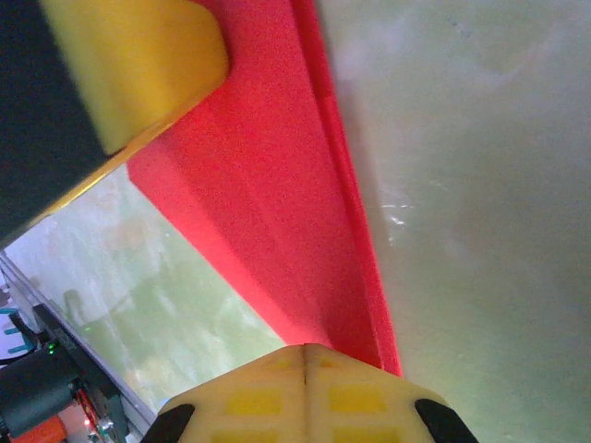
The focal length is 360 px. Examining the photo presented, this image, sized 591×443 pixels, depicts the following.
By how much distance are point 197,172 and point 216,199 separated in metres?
0.01

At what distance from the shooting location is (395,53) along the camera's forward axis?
0.207 ft

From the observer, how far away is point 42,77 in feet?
0.20

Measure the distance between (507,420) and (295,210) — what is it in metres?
0.06

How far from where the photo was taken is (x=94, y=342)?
28.9 cm

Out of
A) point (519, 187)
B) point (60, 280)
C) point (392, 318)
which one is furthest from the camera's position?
point (60, 280)

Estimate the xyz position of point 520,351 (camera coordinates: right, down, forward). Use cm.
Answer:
(4.1, 2.4, 6.5)

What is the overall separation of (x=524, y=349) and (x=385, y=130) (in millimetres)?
47

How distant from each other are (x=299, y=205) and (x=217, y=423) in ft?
0.16

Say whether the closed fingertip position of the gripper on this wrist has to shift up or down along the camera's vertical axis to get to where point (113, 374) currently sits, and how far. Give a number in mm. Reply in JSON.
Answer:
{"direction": "down", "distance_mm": 84}

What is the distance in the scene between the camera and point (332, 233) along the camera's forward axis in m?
0.09

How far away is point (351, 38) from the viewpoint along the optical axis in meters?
0.07

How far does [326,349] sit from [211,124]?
6.8cm

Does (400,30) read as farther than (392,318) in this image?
No

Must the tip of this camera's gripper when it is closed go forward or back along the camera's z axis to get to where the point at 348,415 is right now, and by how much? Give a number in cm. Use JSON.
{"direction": "back", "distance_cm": 3.3}

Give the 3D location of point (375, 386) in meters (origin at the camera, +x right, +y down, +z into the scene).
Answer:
(0.015, 0.032, 0.070)

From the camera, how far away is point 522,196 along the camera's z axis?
0.187ft

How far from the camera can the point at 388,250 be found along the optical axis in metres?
0.08

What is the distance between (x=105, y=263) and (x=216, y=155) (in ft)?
0.47

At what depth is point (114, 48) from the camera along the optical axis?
0.213 feet

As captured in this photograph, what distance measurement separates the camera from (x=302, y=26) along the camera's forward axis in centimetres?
7.2

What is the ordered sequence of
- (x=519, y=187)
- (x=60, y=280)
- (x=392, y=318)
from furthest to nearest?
(x=60, y=280)
(x=392, y=318)
(x=519, y=187)

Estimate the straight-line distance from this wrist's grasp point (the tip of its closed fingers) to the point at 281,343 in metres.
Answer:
0.02

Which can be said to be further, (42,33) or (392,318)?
(392,318)

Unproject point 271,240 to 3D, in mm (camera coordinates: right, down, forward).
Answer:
(-8, 5, 101)

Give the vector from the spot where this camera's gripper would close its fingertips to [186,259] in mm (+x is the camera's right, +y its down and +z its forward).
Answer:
(-45, -22, 46)
